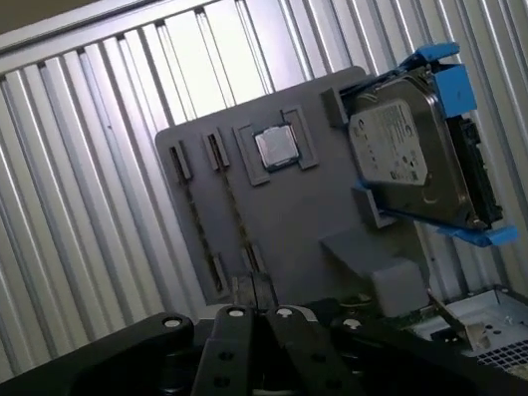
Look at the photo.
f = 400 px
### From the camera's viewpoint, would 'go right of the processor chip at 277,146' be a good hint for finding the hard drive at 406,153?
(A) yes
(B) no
(A) yes

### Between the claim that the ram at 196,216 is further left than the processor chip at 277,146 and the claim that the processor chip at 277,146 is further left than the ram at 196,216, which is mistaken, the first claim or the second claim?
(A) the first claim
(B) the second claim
(B) the second claim

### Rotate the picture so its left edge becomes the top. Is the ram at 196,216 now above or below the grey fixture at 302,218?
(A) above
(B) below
(A) above

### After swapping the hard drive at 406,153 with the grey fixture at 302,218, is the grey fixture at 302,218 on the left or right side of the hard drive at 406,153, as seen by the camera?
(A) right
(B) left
(A) right

